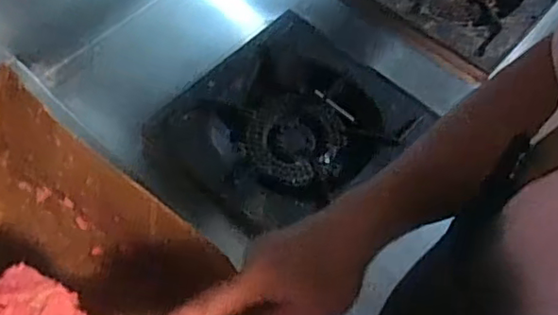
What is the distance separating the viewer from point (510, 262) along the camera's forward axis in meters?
0.281

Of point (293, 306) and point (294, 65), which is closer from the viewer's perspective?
point (293, 306)

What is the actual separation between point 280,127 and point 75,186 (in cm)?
28.6

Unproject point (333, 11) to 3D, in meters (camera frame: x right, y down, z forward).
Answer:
(0.086, -0.229, 0.907)

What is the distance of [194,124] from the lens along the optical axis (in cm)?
77.8

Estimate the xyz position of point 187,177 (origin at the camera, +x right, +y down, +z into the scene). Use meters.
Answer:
(-0.114, 0.024, 0.730)

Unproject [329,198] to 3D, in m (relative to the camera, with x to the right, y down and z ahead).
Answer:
(0.064, 0.051, 0.748)

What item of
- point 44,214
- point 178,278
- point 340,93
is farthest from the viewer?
point 340,93

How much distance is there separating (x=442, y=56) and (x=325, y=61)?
17.8 cm

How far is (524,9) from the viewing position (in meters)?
0.900

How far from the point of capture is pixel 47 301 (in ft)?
1.672

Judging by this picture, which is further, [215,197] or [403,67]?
[403,67]

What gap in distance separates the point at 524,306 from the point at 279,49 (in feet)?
2.087

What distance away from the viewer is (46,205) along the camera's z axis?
673 millimetres

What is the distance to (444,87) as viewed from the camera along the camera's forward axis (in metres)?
0.838

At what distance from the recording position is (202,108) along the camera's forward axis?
2.591 ft

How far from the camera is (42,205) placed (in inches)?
26.51

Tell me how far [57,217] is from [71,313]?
0.620 ft

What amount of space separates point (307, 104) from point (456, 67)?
23.6 cm

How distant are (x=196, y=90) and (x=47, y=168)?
228mm

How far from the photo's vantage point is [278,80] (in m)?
0.824

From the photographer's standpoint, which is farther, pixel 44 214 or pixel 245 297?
pixel 44 214

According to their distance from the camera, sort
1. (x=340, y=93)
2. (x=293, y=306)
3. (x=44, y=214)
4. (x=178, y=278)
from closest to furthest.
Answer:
(x=293, y=306) < (x=178, y=278) < (x=44, y=214) < (x=340, y=93)
